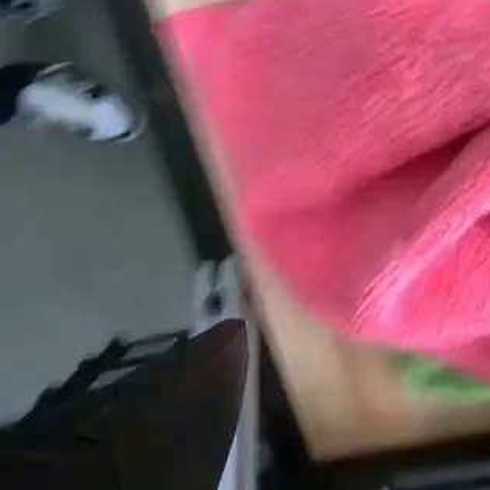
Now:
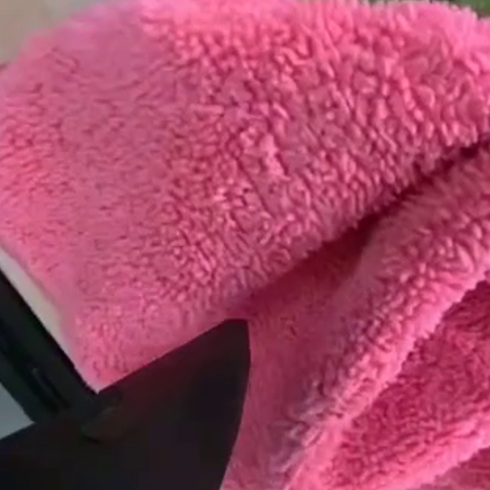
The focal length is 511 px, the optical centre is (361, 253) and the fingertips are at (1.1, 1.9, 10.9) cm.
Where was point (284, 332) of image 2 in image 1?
[389, 210]
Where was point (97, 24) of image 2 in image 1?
out of view
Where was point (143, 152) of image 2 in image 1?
[329, 67]
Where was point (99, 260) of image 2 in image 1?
[279, 134]
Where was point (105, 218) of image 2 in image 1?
[290, 107]
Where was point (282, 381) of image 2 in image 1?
[376, 239]
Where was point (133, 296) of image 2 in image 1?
[295, 162]
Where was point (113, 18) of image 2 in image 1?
out of view
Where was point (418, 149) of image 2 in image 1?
out of view
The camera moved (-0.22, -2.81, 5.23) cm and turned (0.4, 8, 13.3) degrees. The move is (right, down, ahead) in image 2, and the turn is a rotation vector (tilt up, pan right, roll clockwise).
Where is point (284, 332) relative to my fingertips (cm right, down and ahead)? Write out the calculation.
In image 1: (389, 210)
Lens distortion: small
With the camera's turn undone = (389, 210) rotated by (-0.4, -8, -13.3) degrees = (308, 216)
Parallax in y = 216 - 332 = -116 px
Pixels from centre = 216 - 253 = -37 px
Depth = (focal length * move down - pixels from centre * move ahead) / parallax = (511 * (-2.81) - (-37) * 5.23) / (-116) = (-1435.91 - (-193.51)) / (-116) = -1242.4 / (-116) = 10.7 cm
Right of the camera = (x - centre x) * depth / focal length = (284 - 361) * 10.7 / 511 = -1.6 cm
Down from the camera = (y - centre y) * depth / focal length = (332 - 253) * 10.7 / 511 = 1.7 cm
From the fingertips = (right, down, depth) - fingertips = (-1.6, 1.7, 10.7) - (1.1, 1.9, 10.9) = (-2.7, -0.2, -0.2) cm
Between the fingers? maybe
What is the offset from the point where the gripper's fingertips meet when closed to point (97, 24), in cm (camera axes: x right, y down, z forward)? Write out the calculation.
In image 1: out of view, so can't triangulate
Depth ≈ 9.5 cm
Right of the camera = (x - centre x) * depth / focal length = (97 - 361) * 9.5 / 511 = -4.9 cm
Down from the camera = (y - centre y) * depth / focal length = (24 - 253) * 9.5 / 511 = -4.3 cm
From the fingertips = (right, down, depth) - fingertips = (-4.9, -4.3, 9.5) - (1.1, 1.9, 10.9) = (-6.0, -6.2, -1.4) cm
Between the fingers? no
